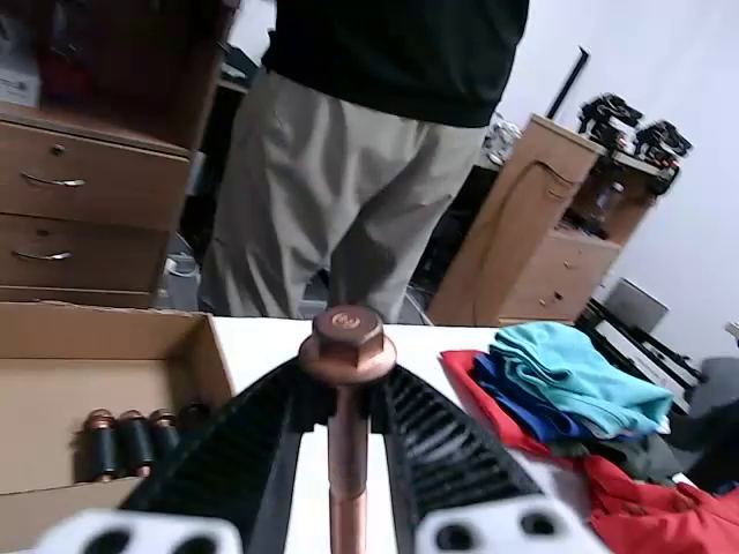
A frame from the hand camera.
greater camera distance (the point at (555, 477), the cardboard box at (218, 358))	The point at (555, 477)
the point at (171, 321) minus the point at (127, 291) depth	-0.873 meters
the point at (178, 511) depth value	0.079 meters
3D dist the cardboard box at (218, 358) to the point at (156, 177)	0.869 meters
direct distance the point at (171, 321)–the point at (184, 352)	0.035 meters
